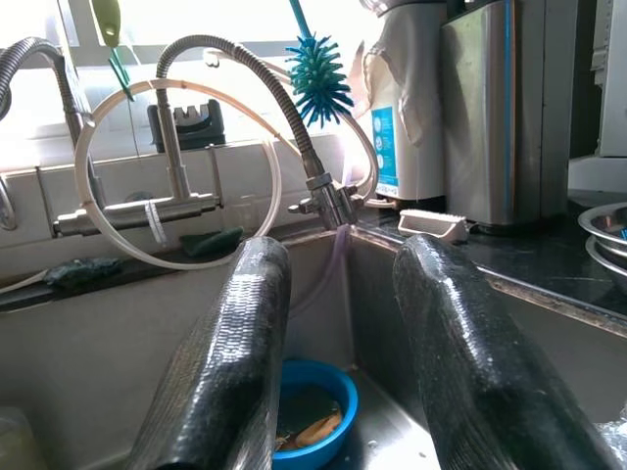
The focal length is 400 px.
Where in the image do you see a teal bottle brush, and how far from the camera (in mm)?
[319, 79], 382 mm

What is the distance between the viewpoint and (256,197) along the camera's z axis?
533 millimetres

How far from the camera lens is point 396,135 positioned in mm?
495

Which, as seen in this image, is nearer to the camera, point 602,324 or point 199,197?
point 602,324

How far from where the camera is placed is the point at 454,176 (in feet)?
1.526

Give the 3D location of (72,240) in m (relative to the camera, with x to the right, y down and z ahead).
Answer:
(-0.287, 0.005, 0.456)

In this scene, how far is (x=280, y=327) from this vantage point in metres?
0.072

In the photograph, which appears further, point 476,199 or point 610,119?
point 610,119

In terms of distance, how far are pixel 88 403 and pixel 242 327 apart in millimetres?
507

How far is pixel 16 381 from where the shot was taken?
425 mm

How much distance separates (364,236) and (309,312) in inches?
5.55

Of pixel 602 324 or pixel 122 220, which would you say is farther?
pixel 122 220

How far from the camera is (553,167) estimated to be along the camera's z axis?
1.360 feet

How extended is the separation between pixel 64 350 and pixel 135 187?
20.5 centimetres

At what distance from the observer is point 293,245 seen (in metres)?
0.535

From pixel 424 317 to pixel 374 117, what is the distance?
49.9 centimetres

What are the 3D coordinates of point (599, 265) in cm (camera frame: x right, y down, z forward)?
(22.6, 2.4, 31.3)

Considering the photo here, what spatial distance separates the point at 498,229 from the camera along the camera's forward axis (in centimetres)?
42.1
